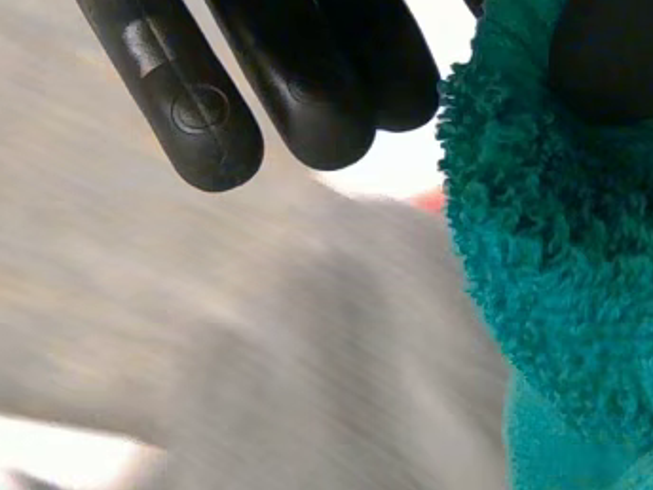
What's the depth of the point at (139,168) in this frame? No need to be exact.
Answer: The camera sees the point at (139,168) at a depth of 653 mm.
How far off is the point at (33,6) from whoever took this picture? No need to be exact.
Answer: The estimated depth of the point at (33,6) from the camera is 577 mm.
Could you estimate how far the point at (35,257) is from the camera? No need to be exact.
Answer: The depth of the point at (35,257) is 649 mm.
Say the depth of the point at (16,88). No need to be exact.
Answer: The scene depth at the point at (16,88) is 595 mm.
